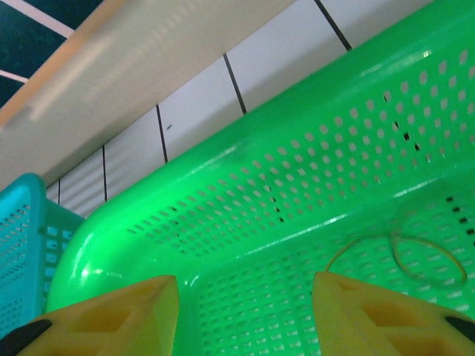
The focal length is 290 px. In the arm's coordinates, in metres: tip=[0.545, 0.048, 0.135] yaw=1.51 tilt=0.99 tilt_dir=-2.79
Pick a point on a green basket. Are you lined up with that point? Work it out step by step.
Green basket: pixel (360, 152)
Spot straight below the gripper: (338, 297)
Gap right in the image ~ 0.035 m
Gap up in the image ~ 0.067 m
Image right, in the arm's axes = (cos(yaw), sin(yaw)) = (cos(1.51), sin(1.51)) = (0.061, 0.998)
Image up, in the arm's axes = (-sin(yaw), cos(yaw)) = (-0.998, 0.061)
Move = gap right * image right + gap up * image up = 0.035 * (0.061, 0.998) + 0.067 * (-0.998, 0.061) = (-0.065, 0.039) m
Goal = tip + move = (0.545, 0.048) + (-0.065, 0.039) = (0.480, 0.087) m
Distance to move = sqrt((-0.065)**2 + 0.039**2) = 0.076 m
Lined up (within 0.02 m)? 0.076 >= 0.02, so no
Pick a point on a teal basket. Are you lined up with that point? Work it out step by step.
Teal basket: pixel (37, 228)
Spot straight below the gripper: (338, 297)
Gap right in the image ~ -0.175 m
Gap up in the image ~ 0.047 m
Image right, in the arm's axes = (cos(yaw), sin(yaw)) = (cos(1.51), sin(1.51)) = (0.061, 0.998)
Image up, in the arm's axes = (-sin(yaw), cos(yaw)) = (-0.998, 0.061)
Move = gap right * image right + gap up * image up = -0.175 * (0.061, 0.998) + 0.047 * (-0.998, 0.061) = (-0.058, -0.172) m
Goal = tip + move = (0.545, 0.048) + (-0.058, -0.172) = (0.487, -0.124) m
Distance to move = sqrt((-0.058)**2 + (-0.172)**2) = 0.182 m
Lined up (within 0.02 m)? 0.182 >= 0.02, so no
